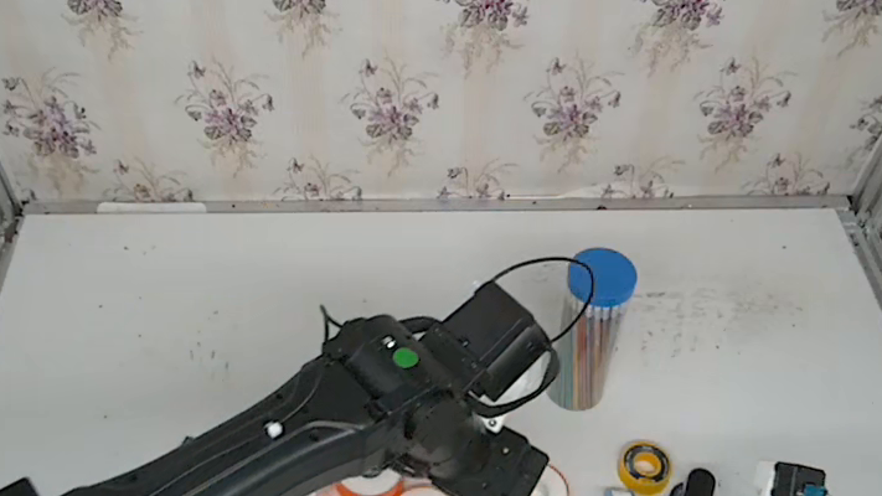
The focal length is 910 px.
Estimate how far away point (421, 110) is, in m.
1.17
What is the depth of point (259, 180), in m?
1.24
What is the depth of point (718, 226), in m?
1.23
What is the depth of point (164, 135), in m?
1.19
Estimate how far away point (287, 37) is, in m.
1.09
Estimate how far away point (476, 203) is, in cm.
127.9
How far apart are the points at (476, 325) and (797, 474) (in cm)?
30.2
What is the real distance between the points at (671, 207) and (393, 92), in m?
0.42
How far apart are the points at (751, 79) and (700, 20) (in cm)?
11.9
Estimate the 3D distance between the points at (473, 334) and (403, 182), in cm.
67.2
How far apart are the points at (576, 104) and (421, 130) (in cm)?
20.4
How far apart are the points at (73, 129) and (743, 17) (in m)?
0.85
